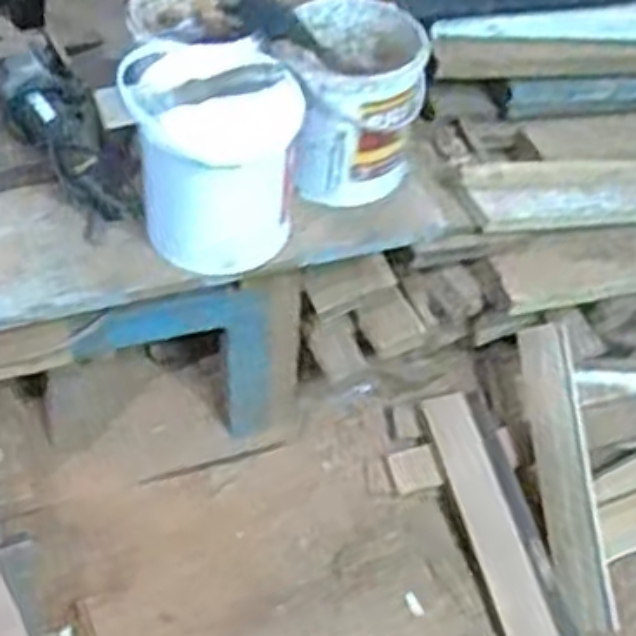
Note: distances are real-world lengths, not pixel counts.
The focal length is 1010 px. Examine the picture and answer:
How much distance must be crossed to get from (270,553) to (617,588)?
53.4 cm

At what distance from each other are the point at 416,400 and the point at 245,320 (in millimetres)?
391

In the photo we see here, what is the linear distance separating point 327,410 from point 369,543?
0.710 ft

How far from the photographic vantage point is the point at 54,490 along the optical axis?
1485 millimetres

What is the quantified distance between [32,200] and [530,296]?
702mm

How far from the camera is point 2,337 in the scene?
3.925 feet

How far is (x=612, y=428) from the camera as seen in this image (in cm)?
173.5

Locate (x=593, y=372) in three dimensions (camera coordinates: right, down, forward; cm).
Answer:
(47.0, 9.2, 178.6)

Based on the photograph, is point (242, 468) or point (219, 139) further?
point (242, 468)

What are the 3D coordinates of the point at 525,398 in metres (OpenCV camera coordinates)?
(0.332, 0.129, 1.669)

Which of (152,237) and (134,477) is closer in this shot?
(152,237)

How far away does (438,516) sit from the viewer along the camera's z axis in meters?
1.630

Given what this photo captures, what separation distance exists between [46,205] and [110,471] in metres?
0.476

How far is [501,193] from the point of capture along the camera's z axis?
4.686 feet

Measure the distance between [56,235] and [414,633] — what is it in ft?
2.597

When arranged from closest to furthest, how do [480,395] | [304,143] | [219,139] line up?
[219,139]
[304,143]
[480,395]

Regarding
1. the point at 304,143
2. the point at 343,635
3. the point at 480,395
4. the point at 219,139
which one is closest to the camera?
the point at 219,139

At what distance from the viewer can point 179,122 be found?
107.4 centimetres

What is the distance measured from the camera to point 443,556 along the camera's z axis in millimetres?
1598

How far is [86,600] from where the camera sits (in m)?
1.442

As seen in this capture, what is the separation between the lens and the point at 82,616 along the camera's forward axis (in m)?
1.423

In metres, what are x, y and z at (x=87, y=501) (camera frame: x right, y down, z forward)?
(-0.342, 0.272, 1.502)
